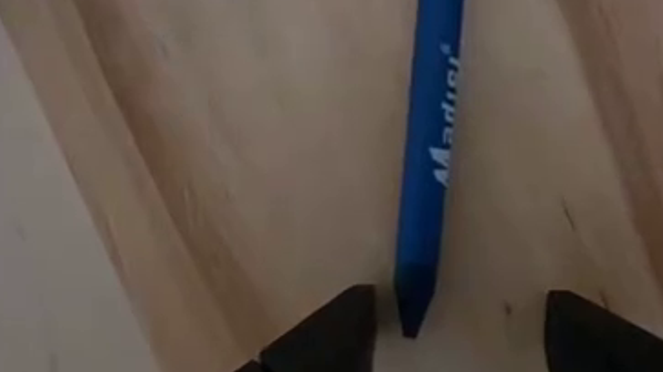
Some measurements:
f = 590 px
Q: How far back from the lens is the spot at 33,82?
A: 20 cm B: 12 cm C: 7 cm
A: B
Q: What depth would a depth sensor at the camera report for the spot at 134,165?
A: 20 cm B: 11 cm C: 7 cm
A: B
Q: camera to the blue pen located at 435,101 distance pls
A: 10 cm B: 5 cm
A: A
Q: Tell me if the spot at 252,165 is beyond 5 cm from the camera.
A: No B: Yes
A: B
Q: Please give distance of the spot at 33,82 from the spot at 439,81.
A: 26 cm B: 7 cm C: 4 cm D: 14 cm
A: B
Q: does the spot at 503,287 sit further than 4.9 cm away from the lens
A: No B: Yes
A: B
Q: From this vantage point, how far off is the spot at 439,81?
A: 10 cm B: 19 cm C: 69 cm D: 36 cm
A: A
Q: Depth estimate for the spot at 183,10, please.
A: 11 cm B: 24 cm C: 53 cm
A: A
